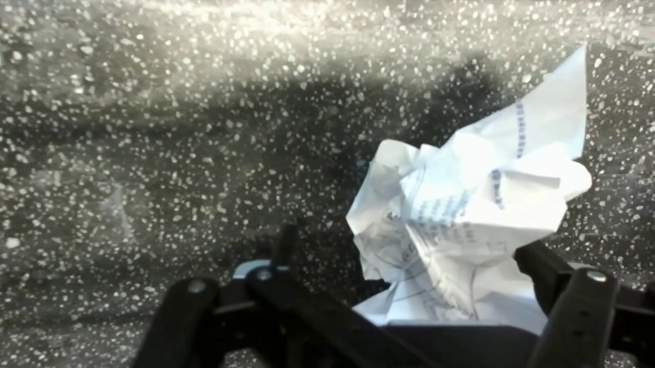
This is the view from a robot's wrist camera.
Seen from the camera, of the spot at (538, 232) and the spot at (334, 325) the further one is the spot at (538, 232).
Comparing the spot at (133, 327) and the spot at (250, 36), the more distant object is the spot at (133, 327).
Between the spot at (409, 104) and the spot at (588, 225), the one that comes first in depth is the spot at (409, 104).
